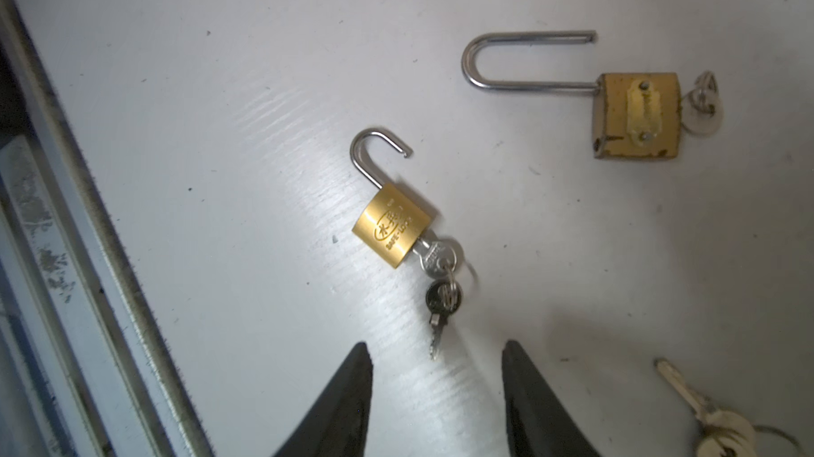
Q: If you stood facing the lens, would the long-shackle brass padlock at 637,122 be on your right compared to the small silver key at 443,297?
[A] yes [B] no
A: B
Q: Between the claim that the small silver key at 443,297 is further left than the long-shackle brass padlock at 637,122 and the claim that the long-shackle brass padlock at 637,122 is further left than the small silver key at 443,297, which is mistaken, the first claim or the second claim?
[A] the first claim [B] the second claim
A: B
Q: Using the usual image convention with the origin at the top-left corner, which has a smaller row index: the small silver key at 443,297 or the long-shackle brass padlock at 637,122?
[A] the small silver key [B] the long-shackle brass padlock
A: B
